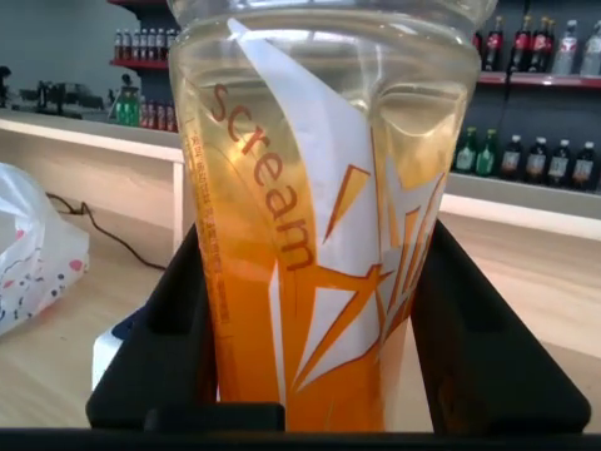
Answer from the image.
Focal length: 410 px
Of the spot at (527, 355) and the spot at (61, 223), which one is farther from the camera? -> spot at (61, 223)
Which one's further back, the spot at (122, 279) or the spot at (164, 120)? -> spot at (164, 120)
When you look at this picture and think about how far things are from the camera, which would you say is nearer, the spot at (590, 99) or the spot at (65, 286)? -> spot at (65, 286)
